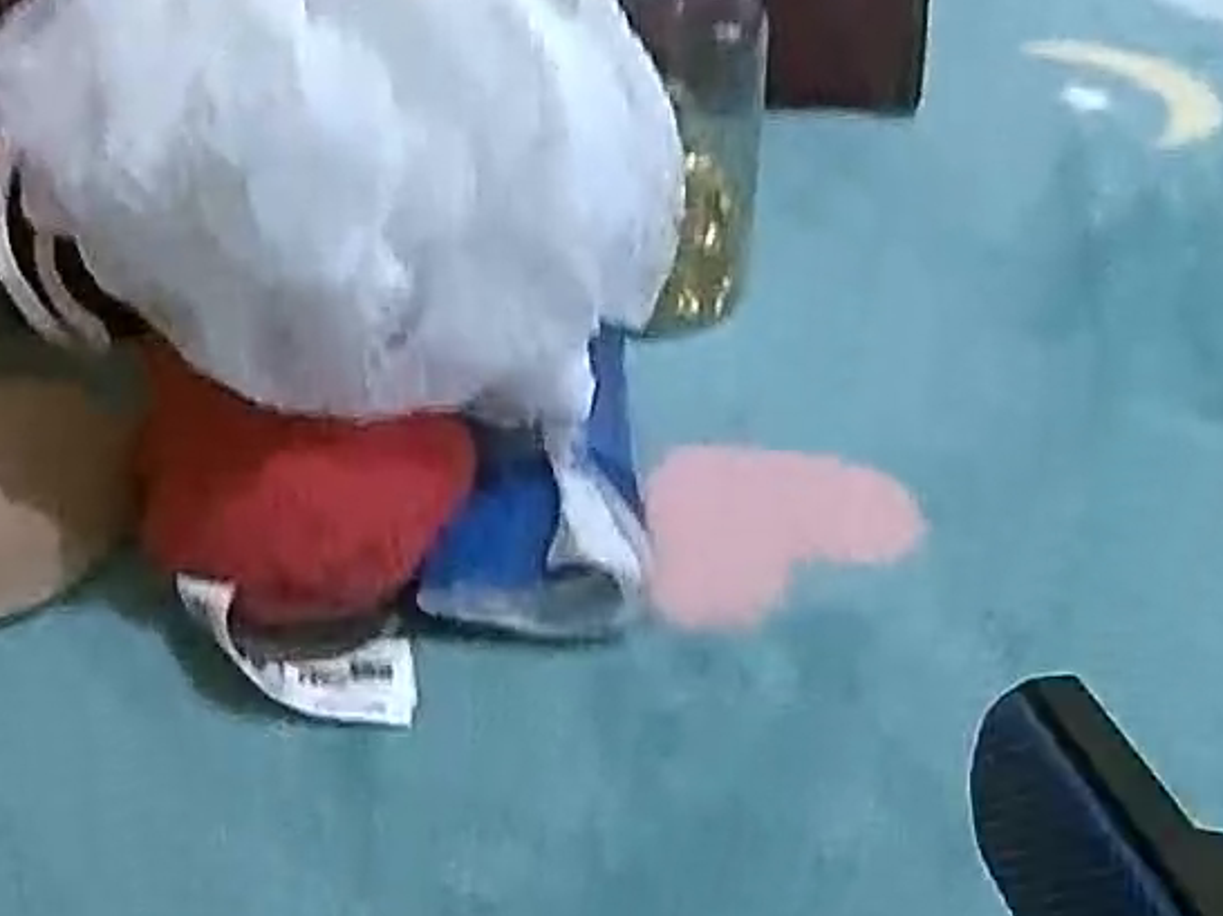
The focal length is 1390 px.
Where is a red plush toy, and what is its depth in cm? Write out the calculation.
Position in the image: (312, 516)
Endpoints: (261, 623), (310, 416)
Apparent size = √((310 - 261)² + (623 - 416)²) = 213 px
Real size ≈ 2.7 cm
Depth = focal length × real size / apparent size = 1390 × 2.7 / 213 = 17.6 cm
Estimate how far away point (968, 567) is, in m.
0.19
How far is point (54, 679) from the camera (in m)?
0.18
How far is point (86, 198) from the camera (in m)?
0.16
